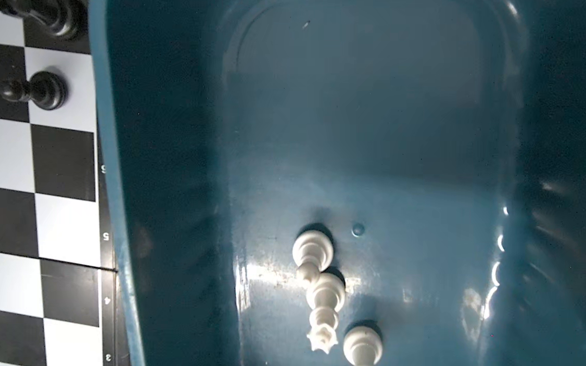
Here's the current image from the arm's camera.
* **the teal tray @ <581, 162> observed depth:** 4.7 inches.
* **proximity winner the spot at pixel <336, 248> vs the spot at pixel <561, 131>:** The spot at pixel <561, 131>.
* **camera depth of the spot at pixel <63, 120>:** 6.6 inches.
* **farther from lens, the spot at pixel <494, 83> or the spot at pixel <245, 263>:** The spot at pixel <245, 263>.
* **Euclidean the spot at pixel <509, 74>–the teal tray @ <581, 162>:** 1.8 inches.
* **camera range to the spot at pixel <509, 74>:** 5.7 inches.
